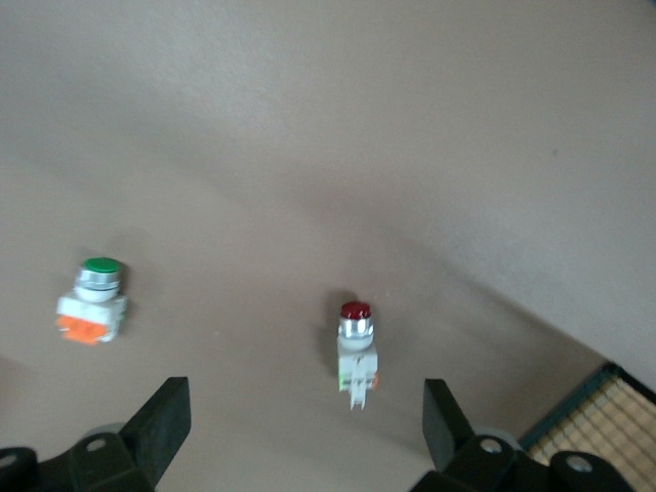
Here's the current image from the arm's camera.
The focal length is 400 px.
distance from camera to point (462, 366)? Roughly is fine.
Answer: 36 cm
How far from the camera would you say point (438, 287) is? Roughly is fine.
Answer: 34 cm
Find the real distance, not the image one, between point (54, 32) and point (589, 375). Roughly is fine.
Answer: 52 cm
How far off is point (586, 234) from whoever took this picture? Roughly is fine.
Answer: 33 cm
